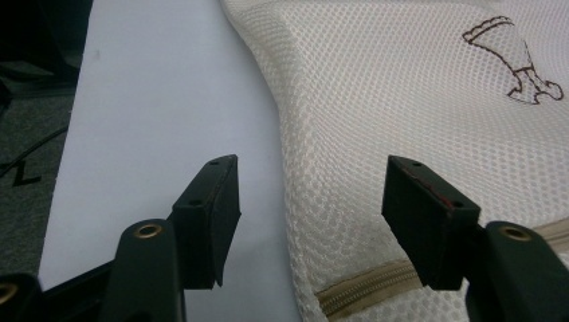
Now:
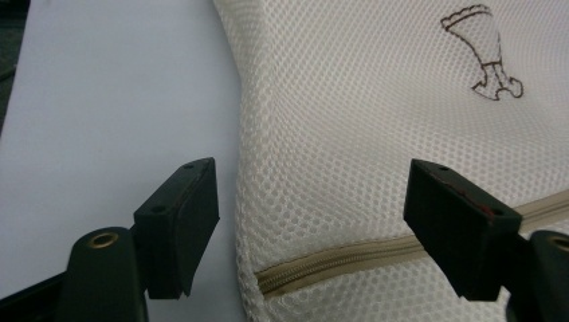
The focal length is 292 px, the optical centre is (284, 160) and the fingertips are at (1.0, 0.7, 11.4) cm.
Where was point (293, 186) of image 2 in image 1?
[344, 200]
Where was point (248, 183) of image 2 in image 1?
[299, 199]
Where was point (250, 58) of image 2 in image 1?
[286, 81]
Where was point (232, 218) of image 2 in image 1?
[284, 237]
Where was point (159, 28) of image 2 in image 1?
[196, 67]
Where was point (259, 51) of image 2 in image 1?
[295, 74]
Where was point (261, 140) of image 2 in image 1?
[306, 155]
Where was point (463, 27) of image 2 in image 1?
[487, 38]
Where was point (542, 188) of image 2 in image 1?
out of view
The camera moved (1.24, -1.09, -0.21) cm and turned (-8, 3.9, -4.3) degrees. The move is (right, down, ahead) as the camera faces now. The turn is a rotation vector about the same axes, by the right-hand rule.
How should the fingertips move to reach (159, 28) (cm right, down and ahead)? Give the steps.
In image 1: (196, 67)
Lens distortion: small
Corrected for the turn = (196, 67) rotated by (8, -3.9, 4.3) degrees = (177, 9)
Parallax in y = 9 − 28 = -19 px
Pixels from centre = 9 − 160 = -151 px
Depth = (focal length × move down − pixels from centre × move ahead) ÷ parallax = (292 × (-1.09) − (-151) × (-0.21)) ÷ (-19) = (-318.28 − 31.71) ÷ (-19) = -349.99 ÷ (-19) = 18.4 cm
Right of the camera = (x − centre x) × depth ÷ focal length = (159 − 284) × 18.4 ÷ 292 = -7.9 cm
Down from the camera = (y − centre y) × depth ÷ focal length = (28 − 160) × 18.4 ÷ 292 = -8.3 cm
From the fingertips = (right, down, depth) − fingertips = (-7.9, -8.3, 18.4) − (1.0, 0.7, 11.4) = (-8.9, -9.0, 7.0) cm
Between the fingers? no
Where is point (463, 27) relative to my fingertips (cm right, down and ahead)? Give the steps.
In image 1: (487, 38)
Lens distortion: small
Corrected for the turn = (487, 38) rotated by (8, -3.9, 4.3) degrees = (481, 10)
Parallax in x = 481 − 463 = 18 px
Pixels from centre = 481 − 284 = 197 px
Depth = (focal length × move right − pixels from centre × move ahead) ÷ parallax = (292 × 1.24 − 197 × (-0.21)) ÷ 18 = (362.08 − (-41.37)) ÷ 18 = 403.45 ÷ 18 = 22.4 cm
Right of the camera ≈ 13.9 cm
Down from the camera ≈ -10.4 cm
From the fingertips = (right, down, depth) − fingertips = (13.9, -10.4, 22.4) − (1.0, 0.7, 11.4) = (12.9, -11.1, 11.0) cm
Between the fingers? no
